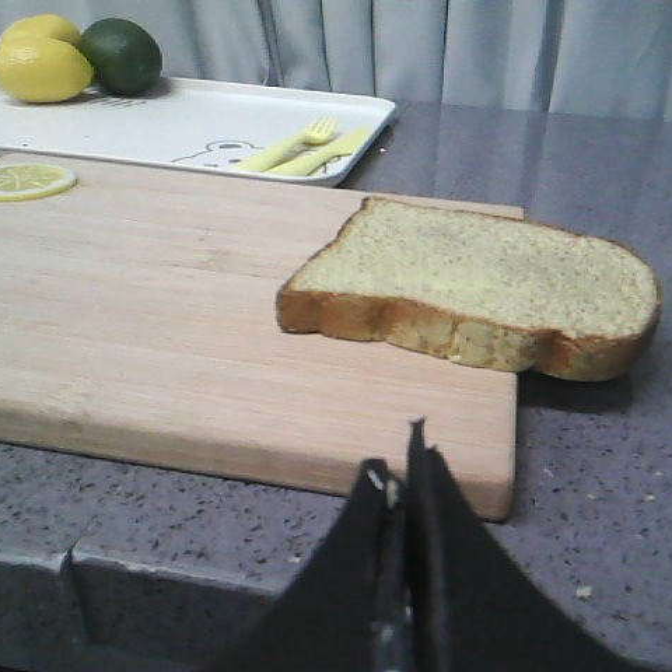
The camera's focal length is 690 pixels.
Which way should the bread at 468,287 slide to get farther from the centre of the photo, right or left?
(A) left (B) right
B
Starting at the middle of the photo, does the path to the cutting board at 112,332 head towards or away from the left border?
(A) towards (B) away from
A
